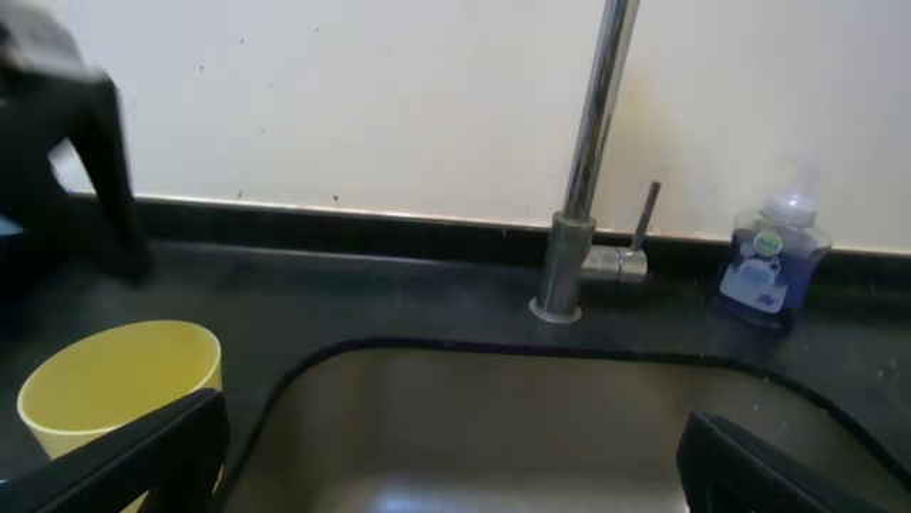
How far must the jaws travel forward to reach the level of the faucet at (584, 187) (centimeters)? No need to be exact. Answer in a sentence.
In the pointing direction, the distance still to close between the jaws and the faucet at (584, 187) is 29 cm.

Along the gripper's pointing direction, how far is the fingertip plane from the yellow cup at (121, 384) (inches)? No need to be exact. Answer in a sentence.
Looking down the gripper's axis, the fingertips are behind the yellow cup at (121, 384) by 4 in.

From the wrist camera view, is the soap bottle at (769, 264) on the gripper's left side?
No

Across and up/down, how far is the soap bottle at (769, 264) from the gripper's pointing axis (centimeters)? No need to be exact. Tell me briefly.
Go 29 cm right and 13 cm down.

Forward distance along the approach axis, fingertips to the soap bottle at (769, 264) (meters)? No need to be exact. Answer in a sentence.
Counting only the direction the gripper points, the soap bottle at (769, 264) is ahead of the jaw tips by 0.31 m.

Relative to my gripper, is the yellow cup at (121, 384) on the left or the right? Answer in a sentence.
For alignment with the yellow cup at (121, 384), the direction of travel is left.

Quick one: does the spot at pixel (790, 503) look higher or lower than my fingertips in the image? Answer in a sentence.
The spot at pixel (790, 503) is lower in the image.

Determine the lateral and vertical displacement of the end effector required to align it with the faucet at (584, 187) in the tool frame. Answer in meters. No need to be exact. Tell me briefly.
Go 0.10 m right and 0.05 m down.

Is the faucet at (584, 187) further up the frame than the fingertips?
Yes.

